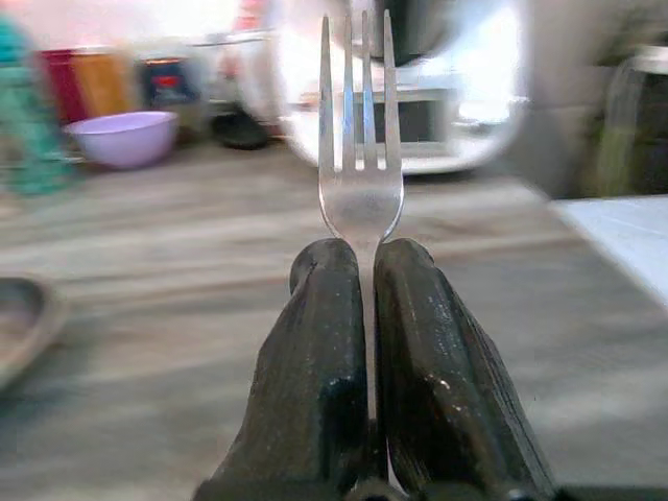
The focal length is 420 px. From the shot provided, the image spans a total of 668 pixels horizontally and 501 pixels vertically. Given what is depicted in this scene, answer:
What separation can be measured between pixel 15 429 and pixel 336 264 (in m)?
0.22

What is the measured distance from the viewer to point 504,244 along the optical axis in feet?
1.13

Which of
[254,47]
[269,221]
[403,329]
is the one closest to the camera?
[403,329]

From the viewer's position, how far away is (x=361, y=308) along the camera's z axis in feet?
0.23

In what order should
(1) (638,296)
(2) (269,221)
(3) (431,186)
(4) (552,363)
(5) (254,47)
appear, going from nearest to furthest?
1. (4) (552,363)
2. (1) (638,296)
3. (2) (269,221)
4. (3) (431,186)
5. (5) (254,47)

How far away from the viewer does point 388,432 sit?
6.9 cm

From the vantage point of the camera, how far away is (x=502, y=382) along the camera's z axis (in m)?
0.06

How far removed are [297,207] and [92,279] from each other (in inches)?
7.92

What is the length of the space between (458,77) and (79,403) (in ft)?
1.53

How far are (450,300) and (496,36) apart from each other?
1.685 ft

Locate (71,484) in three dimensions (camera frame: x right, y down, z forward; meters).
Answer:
(-0.113, 0.104, 0.180)

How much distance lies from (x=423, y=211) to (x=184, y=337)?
0.25 m

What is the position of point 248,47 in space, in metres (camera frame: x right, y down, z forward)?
(-0.131, -0.300, 0.645)

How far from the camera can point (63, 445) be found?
19.8 centimetres

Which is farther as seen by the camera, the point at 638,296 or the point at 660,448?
the point at 638,296

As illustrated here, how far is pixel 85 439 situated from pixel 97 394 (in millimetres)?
30

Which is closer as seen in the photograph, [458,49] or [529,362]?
[529,362]

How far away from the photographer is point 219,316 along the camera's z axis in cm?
28.0

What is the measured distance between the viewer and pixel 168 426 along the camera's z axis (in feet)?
0.67

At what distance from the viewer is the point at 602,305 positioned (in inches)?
10.47

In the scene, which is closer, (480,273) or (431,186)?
(480,273)

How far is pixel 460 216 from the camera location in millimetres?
398

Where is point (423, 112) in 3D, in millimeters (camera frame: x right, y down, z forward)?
(100, -148, 475)
